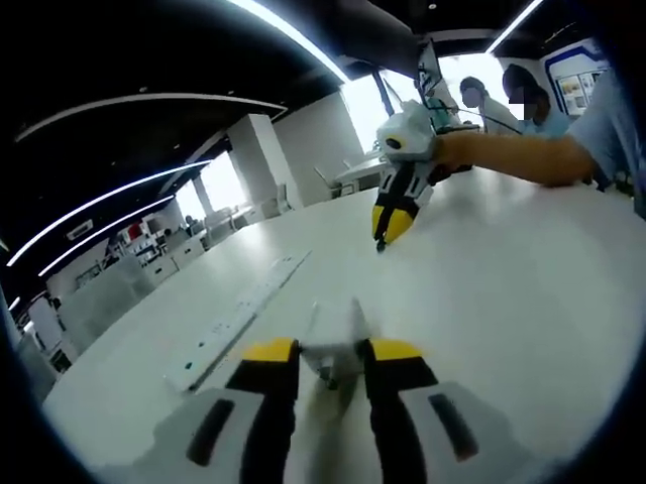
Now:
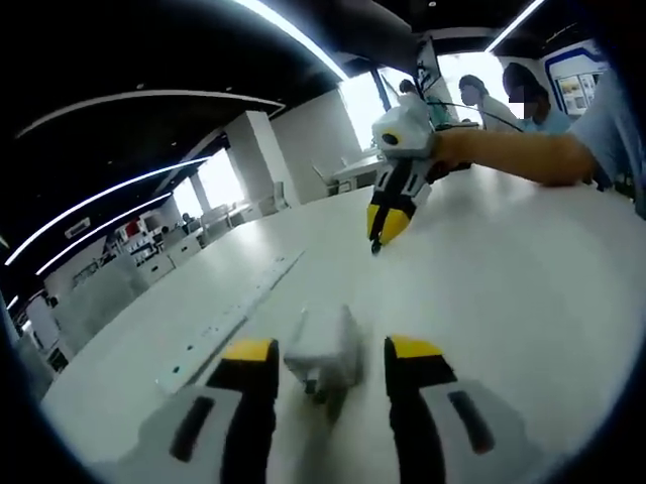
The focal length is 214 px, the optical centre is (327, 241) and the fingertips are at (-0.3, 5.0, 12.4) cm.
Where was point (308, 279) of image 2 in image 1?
[316, 277]
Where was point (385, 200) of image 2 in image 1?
[389, 201]
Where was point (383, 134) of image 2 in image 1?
[386, 139]
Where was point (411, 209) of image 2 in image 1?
[414, 210]
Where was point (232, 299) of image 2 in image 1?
[241, 298]
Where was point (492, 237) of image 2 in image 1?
[491, 236]
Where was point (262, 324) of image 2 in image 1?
[273, 320]
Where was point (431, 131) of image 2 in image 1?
[433, 135]
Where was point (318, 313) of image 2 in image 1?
[329, 307]
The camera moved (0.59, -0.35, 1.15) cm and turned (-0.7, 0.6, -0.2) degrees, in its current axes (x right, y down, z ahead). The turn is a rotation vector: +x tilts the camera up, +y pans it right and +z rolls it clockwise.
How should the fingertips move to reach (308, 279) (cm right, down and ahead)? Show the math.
Same point in image 1: (316, 277)
Lens distortion: small
With the camera's turn undone = (316, 277) rotated by (0.7, -0.6, 0.2) degrees = (314, 274)
Disparity in x = 314 - 308 = 6 px, too small to triangulate
Depth ≈ 25.3 cm
Right of the camera = (x - centre x) · depth / focal length = (308 - 327) · 25.3 / 214 = -2.2 cm
Down from the camera = (y - centre y) · depth / focal length = (279 - 241) · 25.3 / 214 = 4.5 cm
Offset = (right, down, depth) - fingertips = (-2.2, 4.5, 25.3) - (-0.3, 5.0, 12.4) = (-1.9, -0.5, 12.9) cm
Would the fingertips close on that exact spot? no
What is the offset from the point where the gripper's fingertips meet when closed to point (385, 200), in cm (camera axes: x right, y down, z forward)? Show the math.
Same point in image 1: (389, 201)
Lens distortion: small
With the camera's turn undone = (389, 201) rotated by (0.7, -0.6, 0.2) degrees = (387, 199)
Disparity in x = 387 - 385 = 2 px, too small to triangulate
Depth ≈ 27.5 cm
Right of the camera ≈ 7.7 cm
Down from the camera ≈ -5.5 cm
Offset = (right, down, depth) - fingertips = (7.7, -5.5, 27.5) - (-0.3, 5.0, 12.4) = (8.0, -10.5, 15.1) cm
Would the fingertips close on that exact spot? no
